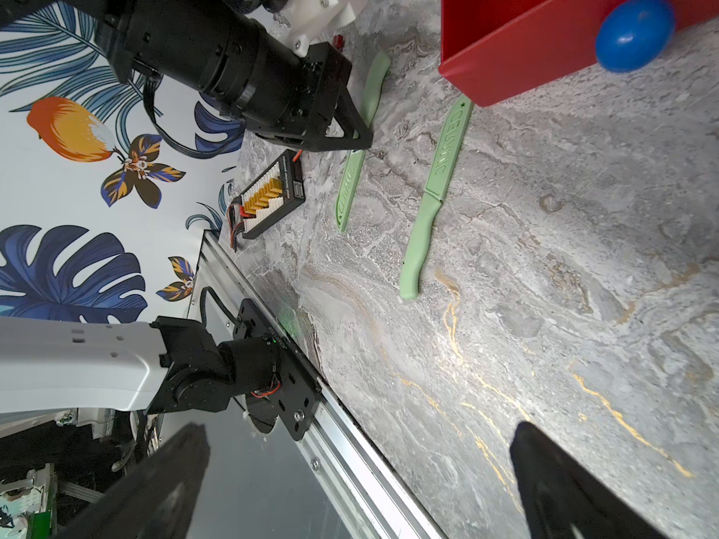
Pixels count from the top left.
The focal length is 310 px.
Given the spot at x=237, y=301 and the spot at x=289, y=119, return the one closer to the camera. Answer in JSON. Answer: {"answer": "spot at x=289, y=119"}
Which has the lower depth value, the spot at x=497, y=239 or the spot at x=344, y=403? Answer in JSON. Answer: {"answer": "spot at x=497, y=239"}
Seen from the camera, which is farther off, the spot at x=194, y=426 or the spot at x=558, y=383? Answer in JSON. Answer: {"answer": "spot at x=558, y=383"}
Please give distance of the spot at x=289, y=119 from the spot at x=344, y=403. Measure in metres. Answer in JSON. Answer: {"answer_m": 0.264}
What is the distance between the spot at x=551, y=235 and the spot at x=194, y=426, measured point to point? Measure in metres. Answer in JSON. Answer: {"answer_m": 0.221}
